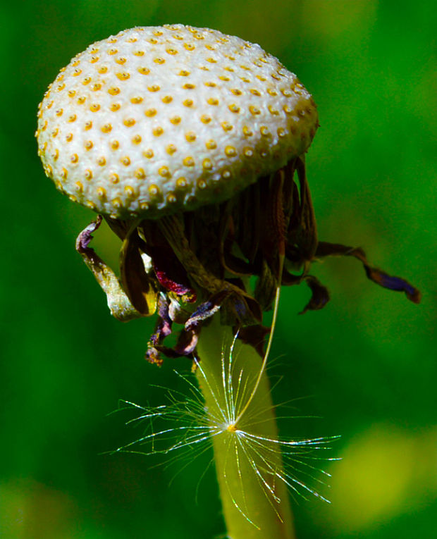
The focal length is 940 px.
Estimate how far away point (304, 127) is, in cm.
5.3
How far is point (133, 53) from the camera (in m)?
0.053
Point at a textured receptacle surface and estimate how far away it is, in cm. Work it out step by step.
Pixel: (170, 120)
Endpoints: (39, 139), (314, 103)
Size in the image = sqrt((314 - 39)^2 + (139 - 103)^2) = 277 px
Physical size ≈ 1.5 cm
Depth = focal length * physical size / size in the image = 940 * 1.5 / 277 = 5.1 cm
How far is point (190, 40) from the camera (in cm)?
5.4
